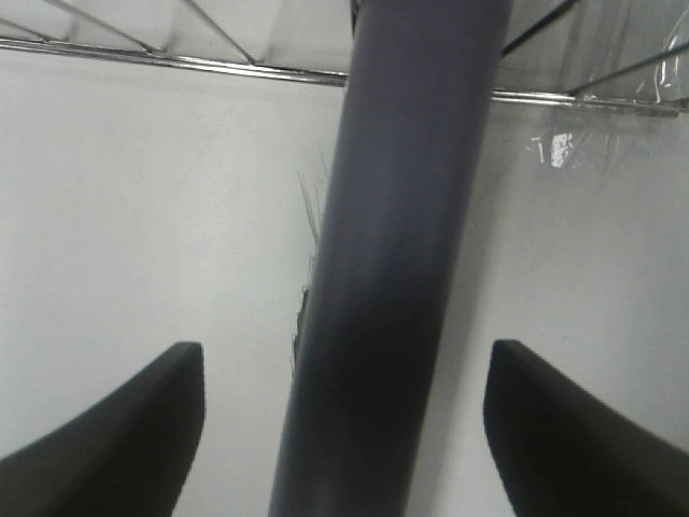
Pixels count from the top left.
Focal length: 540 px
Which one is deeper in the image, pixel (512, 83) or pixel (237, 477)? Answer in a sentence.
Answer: Pixel (237, 477) is more distant.
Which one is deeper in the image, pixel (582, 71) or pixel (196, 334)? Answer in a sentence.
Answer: Pixel (196, 334) is more distant.
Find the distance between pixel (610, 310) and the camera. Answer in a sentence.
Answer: Pixel (610, 310) sits about 20.3 centimetres away.
